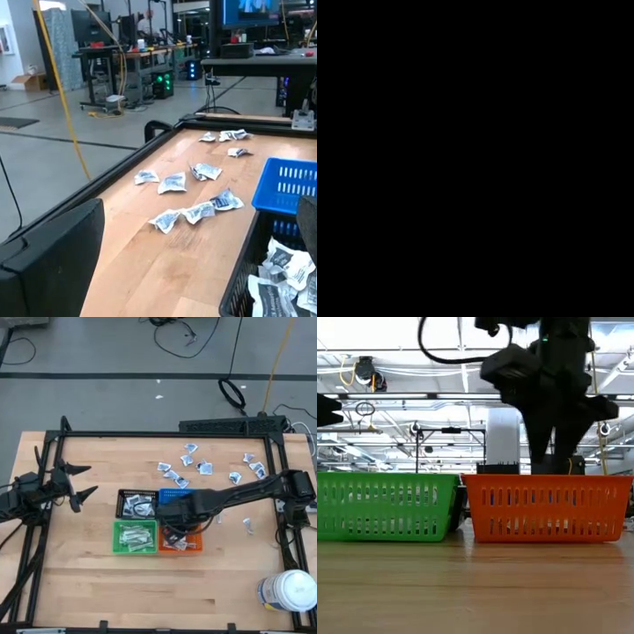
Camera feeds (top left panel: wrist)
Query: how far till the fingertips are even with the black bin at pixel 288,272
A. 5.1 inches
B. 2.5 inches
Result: A. 5.1 inches
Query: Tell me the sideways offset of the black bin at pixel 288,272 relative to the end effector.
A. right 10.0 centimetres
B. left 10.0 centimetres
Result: A. right 10.0 centimetres
